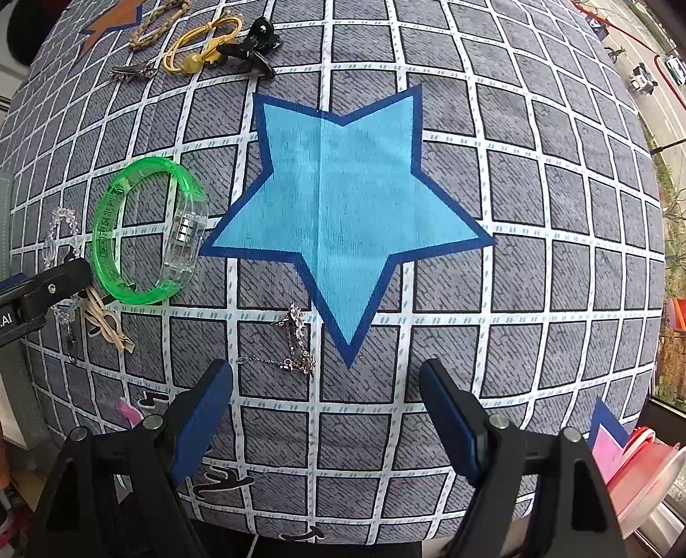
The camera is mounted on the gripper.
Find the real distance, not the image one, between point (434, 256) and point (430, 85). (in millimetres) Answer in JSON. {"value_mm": 95}
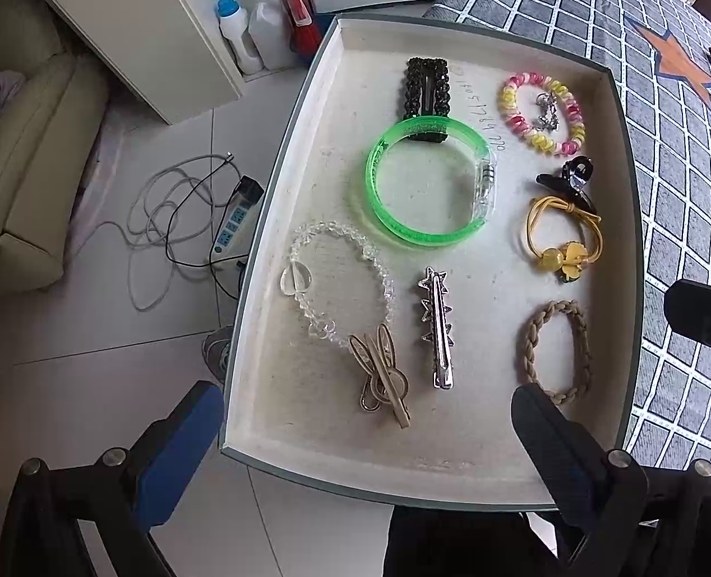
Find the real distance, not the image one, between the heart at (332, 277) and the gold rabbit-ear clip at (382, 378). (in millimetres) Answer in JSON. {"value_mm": 63}
